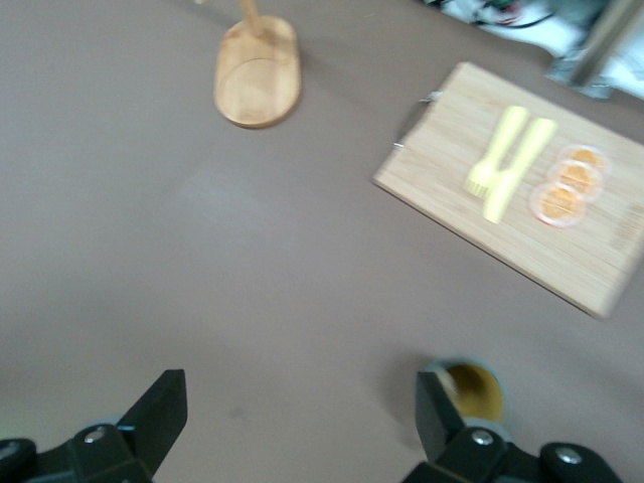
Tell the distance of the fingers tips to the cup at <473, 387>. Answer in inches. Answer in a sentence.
The distance separating the cup at <473, 387> from the fingertips is 14.4 in.
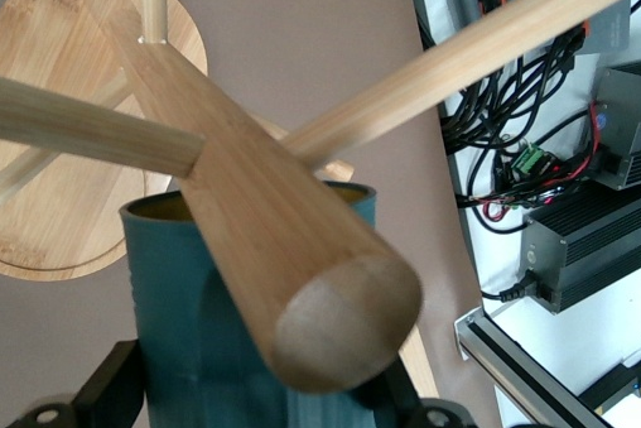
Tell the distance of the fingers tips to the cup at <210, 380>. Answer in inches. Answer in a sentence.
The distance separating the cup at <210, 380> from the fingertips is 2.4 in.
